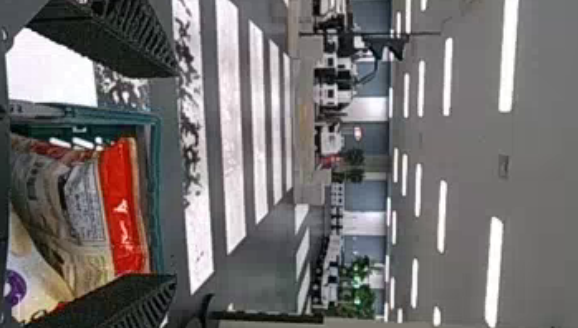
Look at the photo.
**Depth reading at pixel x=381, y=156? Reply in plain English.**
The z-distance from the camera to pixel x=381, y=156 is 13.92 meters.

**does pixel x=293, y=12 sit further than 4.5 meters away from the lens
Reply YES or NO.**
YES

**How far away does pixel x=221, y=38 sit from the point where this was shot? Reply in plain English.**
The distance between the lens and pixel x=221, y=38 is 3.06 meters.

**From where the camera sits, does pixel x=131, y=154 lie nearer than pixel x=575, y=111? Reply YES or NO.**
YES

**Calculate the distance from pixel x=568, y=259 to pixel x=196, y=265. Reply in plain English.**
The direct distance between pixel x=568, y=259 and pixel x=196, y=265 works out to 2.73 meters.

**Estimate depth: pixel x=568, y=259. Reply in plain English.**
From the lens, pixel x=568, y=259 is about 2.50 meters away.

